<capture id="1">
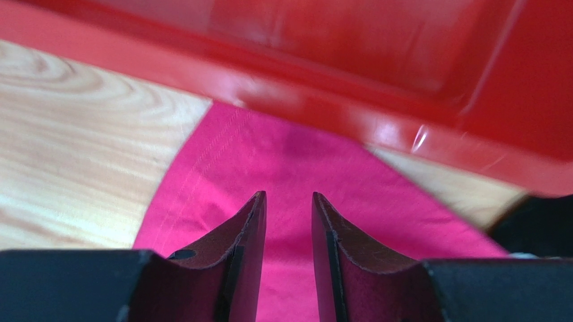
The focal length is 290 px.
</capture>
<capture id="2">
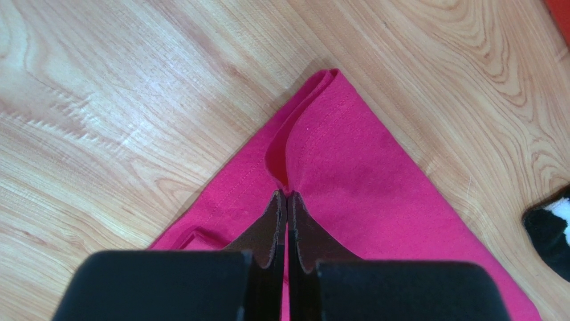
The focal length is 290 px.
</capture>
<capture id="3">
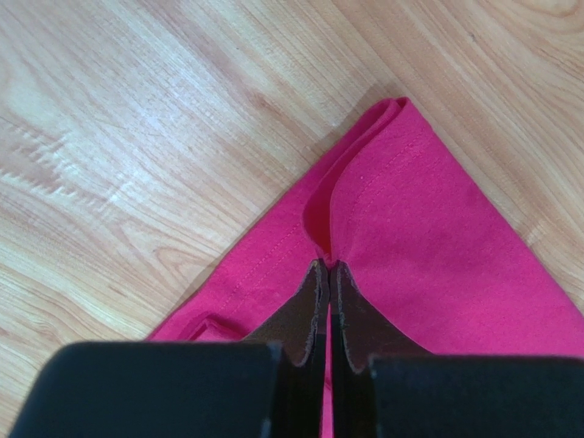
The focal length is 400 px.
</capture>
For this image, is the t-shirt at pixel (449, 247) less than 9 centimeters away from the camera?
No.
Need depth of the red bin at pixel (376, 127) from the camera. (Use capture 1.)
10.2 centimeters.
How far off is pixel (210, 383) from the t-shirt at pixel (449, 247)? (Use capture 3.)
19.3 centimeters.
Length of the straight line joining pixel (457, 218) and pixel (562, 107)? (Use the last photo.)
7.5 centimeters.
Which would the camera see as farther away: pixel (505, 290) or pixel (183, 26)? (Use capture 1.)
Pixel (183, 26).
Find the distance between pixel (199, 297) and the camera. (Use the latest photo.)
20.1 centimeters.
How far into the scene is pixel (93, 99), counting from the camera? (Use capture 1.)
18.0 centimeters.
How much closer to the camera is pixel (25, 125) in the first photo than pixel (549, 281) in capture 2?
12.5 centimeters.
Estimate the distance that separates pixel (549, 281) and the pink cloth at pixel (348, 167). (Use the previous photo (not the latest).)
29.2 centimeters.
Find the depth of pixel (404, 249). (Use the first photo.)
20.6 centimeters.
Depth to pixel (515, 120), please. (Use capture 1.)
14.0 centimeters.
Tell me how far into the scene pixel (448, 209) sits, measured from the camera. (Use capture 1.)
19.7 centimeters.
